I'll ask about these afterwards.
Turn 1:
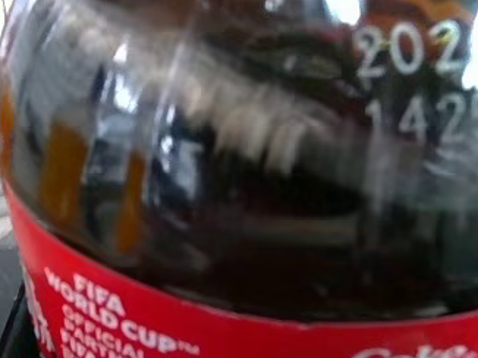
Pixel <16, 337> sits 6.4 cm from the camera.
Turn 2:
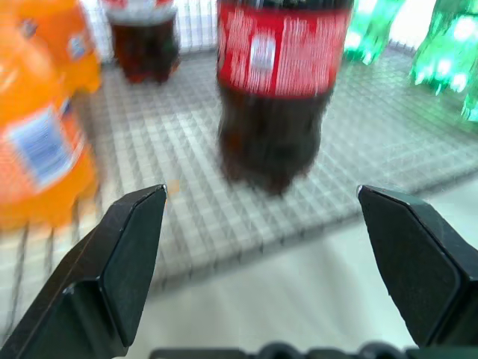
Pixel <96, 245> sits 6.7 cm from the camera.
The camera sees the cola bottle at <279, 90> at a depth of 12.6 cm.
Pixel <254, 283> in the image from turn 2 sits 14.6 cm from the camera.
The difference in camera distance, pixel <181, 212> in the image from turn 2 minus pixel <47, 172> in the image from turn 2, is 3.2 cm.
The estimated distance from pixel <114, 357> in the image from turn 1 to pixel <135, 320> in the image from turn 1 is 0.5 cm.
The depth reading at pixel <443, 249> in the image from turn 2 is 6.4 cm.
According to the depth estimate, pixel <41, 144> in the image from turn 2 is 13.2 cm from the camera.
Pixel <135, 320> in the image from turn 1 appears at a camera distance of 5.2 cm.
